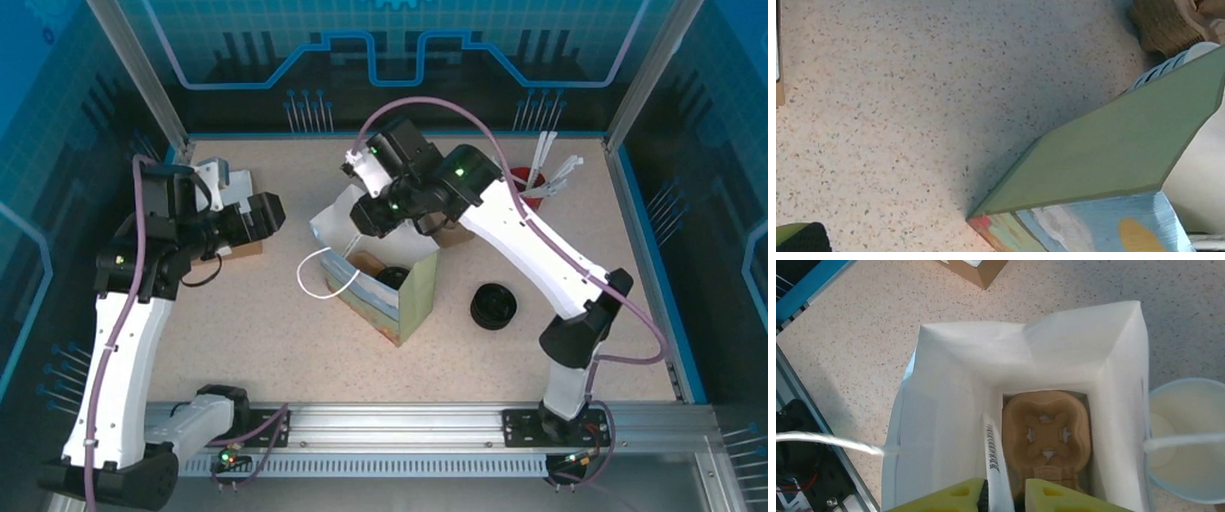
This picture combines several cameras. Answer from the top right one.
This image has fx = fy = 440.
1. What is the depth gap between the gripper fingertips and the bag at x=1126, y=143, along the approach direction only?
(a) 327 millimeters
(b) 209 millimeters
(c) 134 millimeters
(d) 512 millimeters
c
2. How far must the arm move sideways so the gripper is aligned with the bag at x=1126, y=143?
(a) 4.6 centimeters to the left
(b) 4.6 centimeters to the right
b
